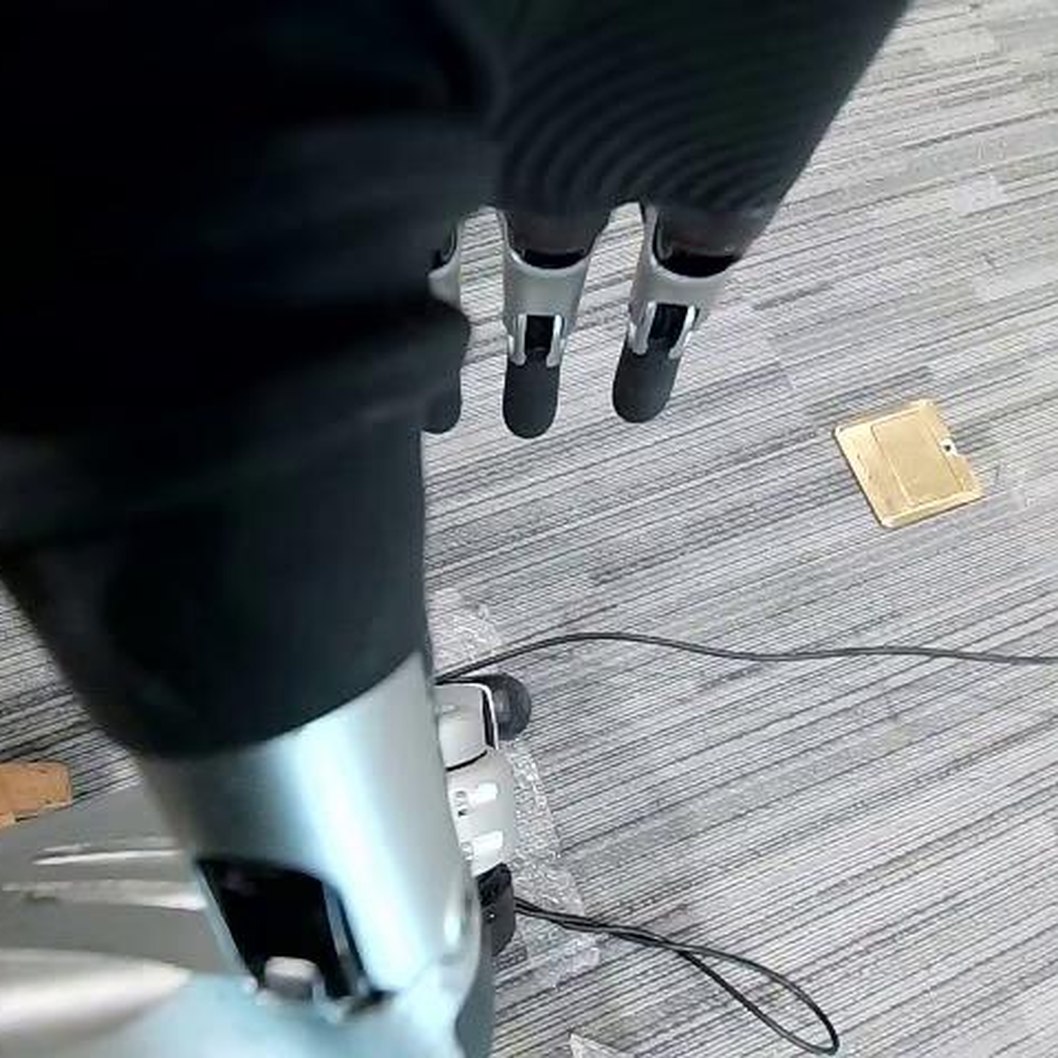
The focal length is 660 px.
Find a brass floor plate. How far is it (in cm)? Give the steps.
Location: (911, 472)
Edges: (889, 413), (928, 516)
Size in the image = sqrt((928 - 889)**2 + (516 - 413)**2) = 110 px
Actual size ~ 12.1 cm
Depth = focal length * actual size / size in the image = 660 * 12.1 / 110 = 72.6 cm
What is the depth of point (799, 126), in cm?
7.5
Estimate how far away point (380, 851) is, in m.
0.108
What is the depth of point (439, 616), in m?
0.671
